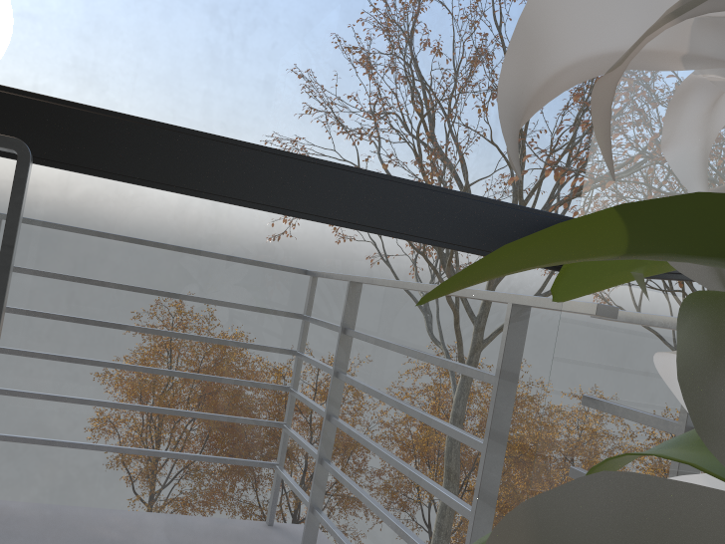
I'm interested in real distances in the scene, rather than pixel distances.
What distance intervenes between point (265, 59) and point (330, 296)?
1.07 meters

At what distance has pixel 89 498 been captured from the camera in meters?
3.35

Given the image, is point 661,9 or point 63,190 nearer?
point 661,9

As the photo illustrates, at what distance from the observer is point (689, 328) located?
0.22m

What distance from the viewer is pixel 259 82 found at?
12.6 ft

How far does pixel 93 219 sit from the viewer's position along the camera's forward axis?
3.58 metres

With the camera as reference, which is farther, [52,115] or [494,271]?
[52,115]

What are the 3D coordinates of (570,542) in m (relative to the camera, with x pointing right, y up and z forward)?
(0.05, -0.06, 0.21)

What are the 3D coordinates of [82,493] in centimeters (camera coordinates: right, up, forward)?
(-107, -84, 339)

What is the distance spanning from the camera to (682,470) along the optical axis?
549 centimetres

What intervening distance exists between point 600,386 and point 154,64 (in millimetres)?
2295

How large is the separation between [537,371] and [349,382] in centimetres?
304

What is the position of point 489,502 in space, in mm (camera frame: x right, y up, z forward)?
(947, -1720, 6520)

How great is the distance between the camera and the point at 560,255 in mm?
217

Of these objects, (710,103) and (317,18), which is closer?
(710,103)

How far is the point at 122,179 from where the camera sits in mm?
1253

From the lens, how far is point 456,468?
2314 centimetres

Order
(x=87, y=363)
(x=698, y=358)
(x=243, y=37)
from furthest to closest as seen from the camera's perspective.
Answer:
(x=87, y=363), (x=243, y=37), (x=698, y=358)

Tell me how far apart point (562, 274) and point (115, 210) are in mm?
3470

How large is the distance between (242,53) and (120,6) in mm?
522

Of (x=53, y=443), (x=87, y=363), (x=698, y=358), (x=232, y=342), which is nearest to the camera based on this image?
(x=698, y=358)

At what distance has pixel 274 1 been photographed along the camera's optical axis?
12.8 feet

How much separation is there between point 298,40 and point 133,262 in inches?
47.7
